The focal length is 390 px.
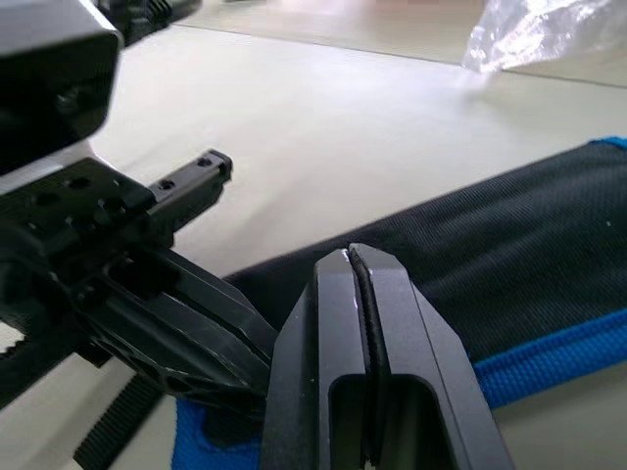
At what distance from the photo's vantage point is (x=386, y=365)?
0.060m

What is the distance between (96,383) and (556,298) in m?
0.161

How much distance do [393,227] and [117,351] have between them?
102 mm

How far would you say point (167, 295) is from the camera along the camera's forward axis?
0.121 metres

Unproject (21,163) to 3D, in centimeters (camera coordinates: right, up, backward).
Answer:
(-7.9, 1.9, -10.1)

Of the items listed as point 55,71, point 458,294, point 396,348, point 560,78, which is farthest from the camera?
point 560,78

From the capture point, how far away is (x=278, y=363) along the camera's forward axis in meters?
0.063

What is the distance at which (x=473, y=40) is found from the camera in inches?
8.98

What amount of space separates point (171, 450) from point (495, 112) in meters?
0.211

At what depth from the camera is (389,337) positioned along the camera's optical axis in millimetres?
64

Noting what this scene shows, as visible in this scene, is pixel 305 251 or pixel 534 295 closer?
pixel 534 295

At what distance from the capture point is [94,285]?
4.58 inches

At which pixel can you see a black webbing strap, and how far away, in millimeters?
(116,432), 128 millimeters

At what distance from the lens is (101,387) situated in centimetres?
14.2

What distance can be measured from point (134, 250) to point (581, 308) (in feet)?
0.446

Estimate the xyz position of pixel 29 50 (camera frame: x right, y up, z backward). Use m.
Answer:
(-0.060, 0.038, -0.079)

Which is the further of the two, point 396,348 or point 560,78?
point 560,78

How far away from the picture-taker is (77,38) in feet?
0.282
